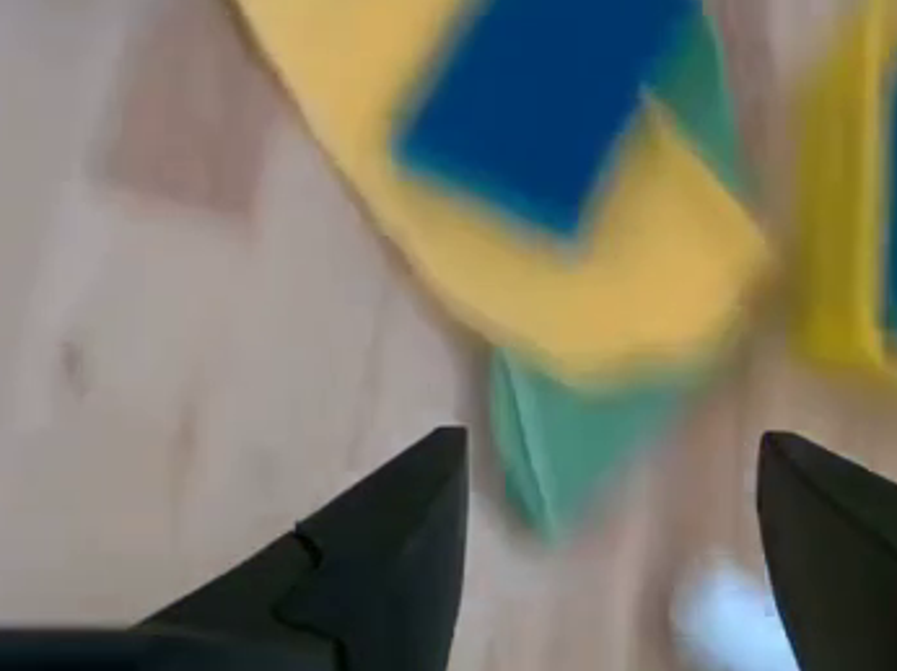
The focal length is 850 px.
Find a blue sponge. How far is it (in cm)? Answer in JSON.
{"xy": [579, 16], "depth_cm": 27.0}
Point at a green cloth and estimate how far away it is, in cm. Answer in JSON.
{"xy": [569, 431], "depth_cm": 24.1}
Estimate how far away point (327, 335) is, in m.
0.242
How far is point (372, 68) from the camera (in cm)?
26.3
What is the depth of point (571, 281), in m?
0.258
